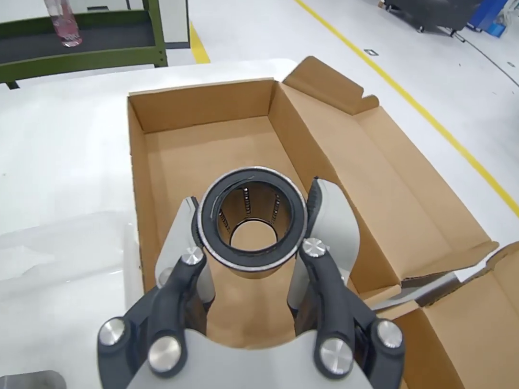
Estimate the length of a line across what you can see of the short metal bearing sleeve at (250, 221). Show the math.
Real size ≈ 5.0 cm
Edge pixels: (222, 264), (282, 174)
Size in pixels = √((282 - 222)² + (264 - 174)²) = 108 px
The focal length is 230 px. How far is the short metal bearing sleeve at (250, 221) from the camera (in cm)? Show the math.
Distance = focal length × real size / size in pixels = 230 × 5.0 / 108 = 10.6 cm
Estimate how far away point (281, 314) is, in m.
0.241
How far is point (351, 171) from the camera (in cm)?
28.0
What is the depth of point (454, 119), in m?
1.601
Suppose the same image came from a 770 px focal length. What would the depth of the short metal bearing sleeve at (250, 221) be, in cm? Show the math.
Distance = focal length × real size / size in pixels = 770 × 5.0 / 108 = 35.6 cm
